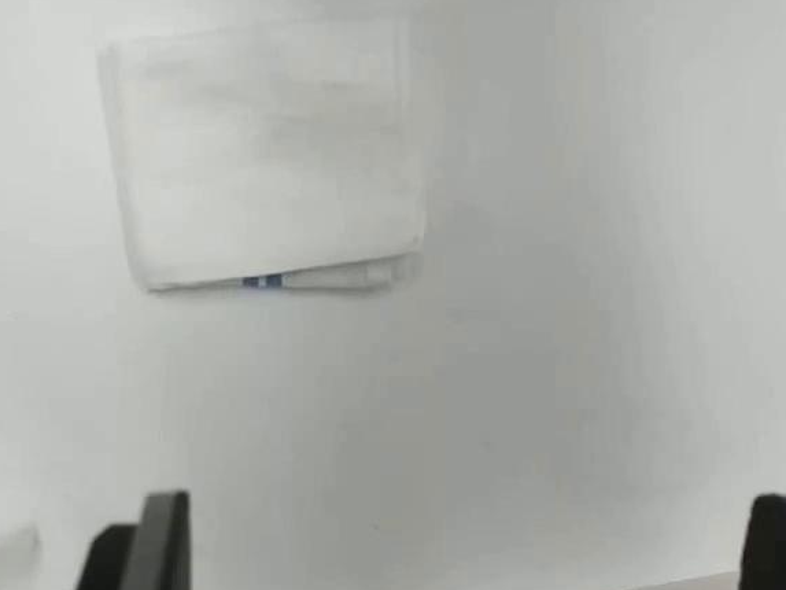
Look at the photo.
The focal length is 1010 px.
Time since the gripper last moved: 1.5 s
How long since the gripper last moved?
The gripper last moved 1.5 s ago.
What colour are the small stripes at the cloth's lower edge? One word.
Blue
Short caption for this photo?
Folded cloth on a white surface
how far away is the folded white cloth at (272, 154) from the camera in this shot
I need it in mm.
approximately 578 mm
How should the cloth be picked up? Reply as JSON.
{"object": "cloth", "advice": "Pinch an edge gently and lift slowly so it stays folded."}
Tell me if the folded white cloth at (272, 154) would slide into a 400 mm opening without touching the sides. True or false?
true
